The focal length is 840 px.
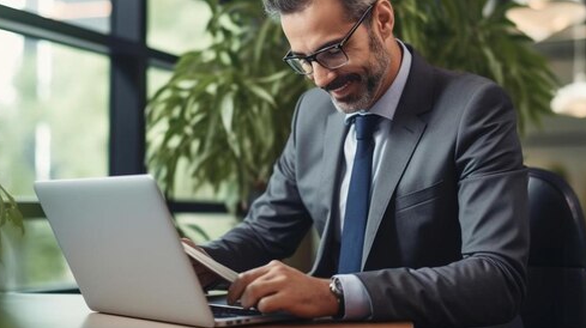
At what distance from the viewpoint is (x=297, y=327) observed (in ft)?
3.95

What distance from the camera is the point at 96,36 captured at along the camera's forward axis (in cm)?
296

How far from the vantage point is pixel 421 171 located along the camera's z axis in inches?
62.2

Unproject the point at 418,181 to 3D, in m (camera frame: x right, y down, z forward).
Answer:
(0.24, 0.03, 1.58)

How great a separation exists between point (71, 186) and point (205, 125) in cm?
164

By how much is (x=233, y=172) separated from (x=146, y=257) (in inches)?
70.7

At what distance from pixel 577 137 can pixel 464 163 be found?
755cm

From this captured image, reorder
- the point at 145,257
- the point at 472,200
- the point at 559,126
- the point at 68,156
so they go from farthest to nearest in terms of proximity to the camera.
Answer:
1. the point at 559,126
2. the point at 68,156
3. the point at 472,200
4. the point at 145,257

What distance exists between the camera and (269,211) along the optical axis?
76.0 inches

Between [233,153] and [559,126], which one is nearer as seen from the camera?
[233,153]

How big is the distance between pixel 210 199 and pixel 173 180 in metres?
0.83

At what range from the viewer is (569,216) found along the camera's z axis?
1581 millimetres

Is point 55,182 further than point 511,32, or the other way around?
point 511,32

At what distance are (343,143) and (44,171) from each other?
1.36m

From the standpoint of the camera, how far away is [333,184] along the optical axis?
1732 mm

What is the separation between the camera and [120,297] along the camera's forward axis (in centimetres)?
135

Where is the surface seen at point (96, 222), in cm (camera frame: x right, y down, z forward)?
(-30, 9, 129)

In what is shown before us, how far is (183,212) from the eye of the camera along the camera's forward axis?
3.48 metres

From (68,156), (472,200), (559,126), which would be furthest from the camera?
(559,126)

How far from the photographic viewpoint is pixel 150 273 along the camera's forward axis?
1.23 meters

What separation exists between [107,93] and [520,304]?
6.76ft

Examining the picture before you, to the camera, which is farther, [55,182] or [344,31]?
[344,31]

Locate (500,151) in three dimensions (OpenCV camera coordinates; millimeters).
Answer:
(371, -22, 1497)
